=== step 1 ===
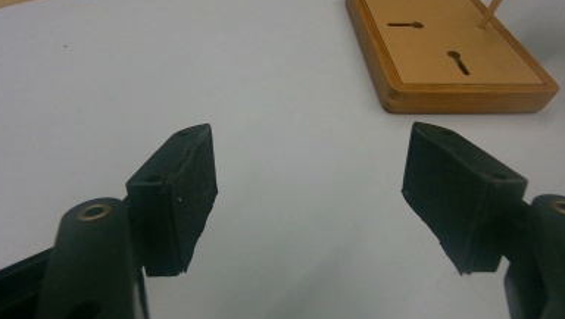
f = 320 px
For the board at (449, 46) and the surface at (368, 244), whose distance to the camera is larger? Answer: the board at (449, 46)
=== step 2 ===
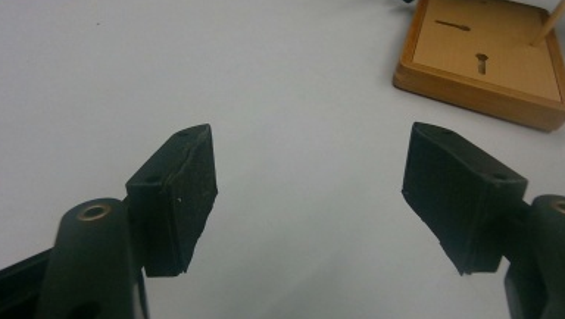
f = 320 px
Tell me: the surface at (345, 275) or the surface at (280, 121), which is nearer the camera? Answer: the surface at (345, 275)
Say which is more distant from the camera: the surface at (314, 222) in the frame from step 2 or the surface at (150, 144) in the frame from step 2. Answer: the surface at (150, 144) in the frame from step 2
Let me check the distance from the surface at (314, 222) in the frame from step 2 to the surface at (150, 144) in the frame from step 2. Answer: 110 millimetres
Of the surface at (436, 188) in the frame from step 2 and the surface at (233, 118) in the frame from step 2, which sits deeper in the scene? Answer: the surface at (233, 118) in the frame from step 2
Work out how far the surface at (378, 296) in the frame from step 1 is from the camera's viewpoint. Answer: 144 millimetres
